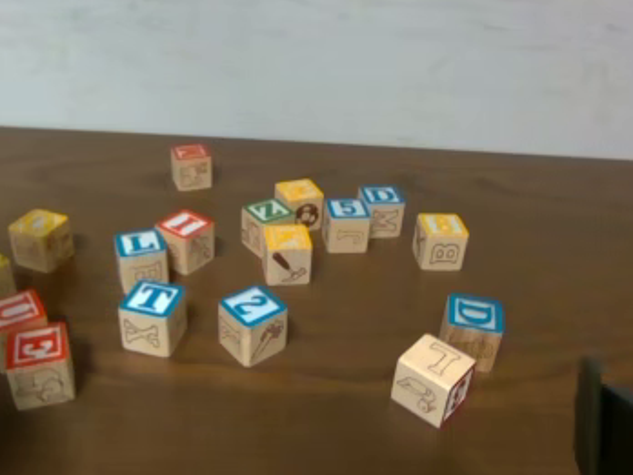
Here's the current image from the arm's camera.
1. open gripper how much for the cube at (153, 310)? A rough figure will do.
0.04 meters
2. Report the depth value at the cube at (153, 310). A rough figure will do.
0.33 meters
